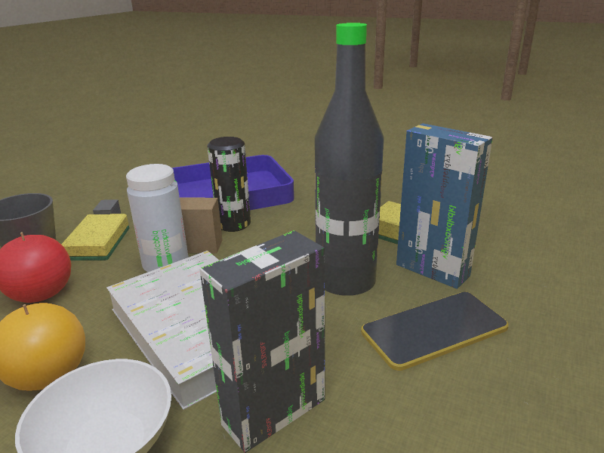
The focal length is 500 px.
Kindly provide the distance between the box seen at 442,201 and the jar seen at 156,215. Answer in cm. 34.0
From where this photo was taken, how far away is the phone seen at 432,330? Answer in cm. 53.2
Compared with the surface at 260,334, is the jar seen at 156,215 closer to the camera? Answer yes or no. No
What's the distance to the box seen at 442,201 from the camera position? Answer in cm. 57.9
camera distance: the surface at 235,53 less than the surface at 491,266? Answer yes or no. No
